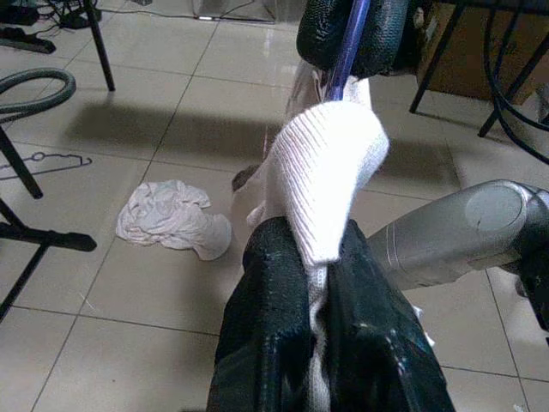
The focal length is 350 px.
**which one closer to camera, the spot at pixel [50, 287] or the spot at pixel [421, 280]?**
the spot at pixel [421, 280]

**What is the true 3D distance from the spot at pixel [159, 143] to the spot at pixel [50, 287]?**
~54.6 centimeters

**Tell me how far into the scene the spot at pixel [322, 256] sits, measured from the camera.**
~6.5 centimeters

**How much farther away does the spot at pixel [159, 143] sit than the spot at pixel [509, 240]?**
~89.1 centimeters

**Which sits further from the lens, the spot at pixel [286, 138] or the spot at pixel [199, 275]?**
the spot at pixel [199, 275]

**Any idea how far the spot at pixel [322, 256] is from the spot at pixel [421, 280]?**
~34.4 centimeters

